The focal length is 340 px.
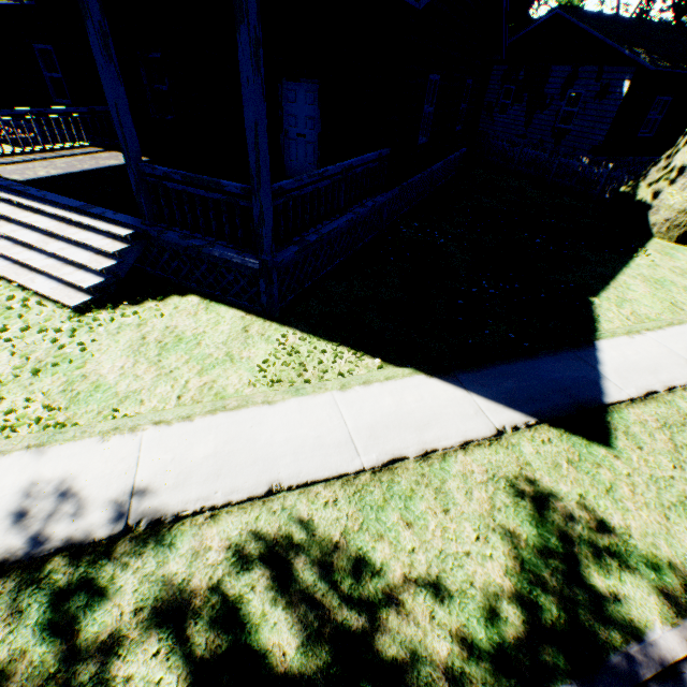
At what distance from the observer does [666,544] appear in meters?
3.21

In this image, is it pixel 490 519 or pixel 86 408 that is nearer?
pixel 490 519

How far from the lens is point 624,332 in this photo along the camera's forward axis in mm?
6086

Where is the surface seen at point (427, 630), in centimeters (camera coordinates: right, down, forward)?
(64, 217, 260)

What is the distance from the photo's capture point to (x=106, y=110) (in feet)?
37.4

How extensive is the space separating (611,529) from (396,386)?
259cm

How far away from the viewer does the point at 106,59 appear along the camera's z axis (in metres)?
4.67

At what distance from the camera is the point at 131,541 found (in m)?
2.95

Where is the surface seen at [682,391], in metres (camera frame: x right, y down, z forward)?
(4.87, 0.69, 4.94)

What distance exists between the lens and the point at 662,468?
3881 millimetres

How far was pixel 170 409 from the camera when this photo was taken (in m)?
4.18

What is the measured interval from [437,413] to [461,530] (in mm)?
1417

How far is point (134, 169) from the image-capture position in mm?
5465

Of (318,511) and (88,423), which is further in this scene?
(88,423)

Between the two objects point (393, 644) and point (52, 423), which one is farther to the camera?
point (52, 423)

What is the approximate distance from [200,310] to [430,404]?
4.15 m

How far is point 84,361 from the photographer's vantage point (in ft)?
15.8

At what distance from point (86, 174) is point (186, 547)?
982cm

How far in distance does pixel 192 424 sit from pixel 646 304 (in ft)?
29.2

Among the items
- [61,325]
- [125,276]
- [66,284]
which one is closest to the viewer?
[61,325]

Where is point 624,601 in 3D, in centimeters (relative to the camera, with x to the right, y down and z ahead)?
(231, 213, 283)

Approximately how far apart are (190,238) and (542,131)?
2169 centimetres

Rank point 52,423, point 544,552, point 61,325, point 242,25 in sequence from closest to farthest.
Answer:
point 544,552, point 242,25, point 52,423, point 61,325
